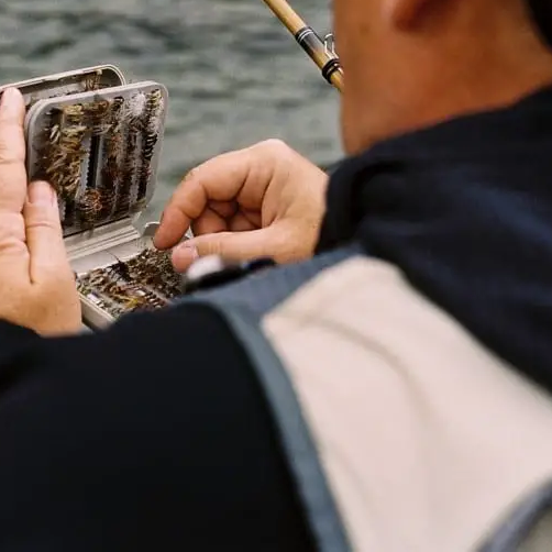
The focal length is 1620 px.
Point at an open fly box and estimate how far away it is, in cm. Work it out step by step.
Position in the image: (99, 179)
Endpoints: (67, 74), (138, 310)
Size in the image = sqrt((138 - 67)^2 + (310 - 74)^2) = 246 px
True size: about 14.9 cm
Depth = focal length * true size / size in the image = 1620 * 14.9 / 246 = 98.1 cm
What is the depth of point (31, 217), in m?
0.878
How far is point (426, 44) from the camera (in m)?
0.625
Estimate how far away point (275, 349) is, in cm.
57.1
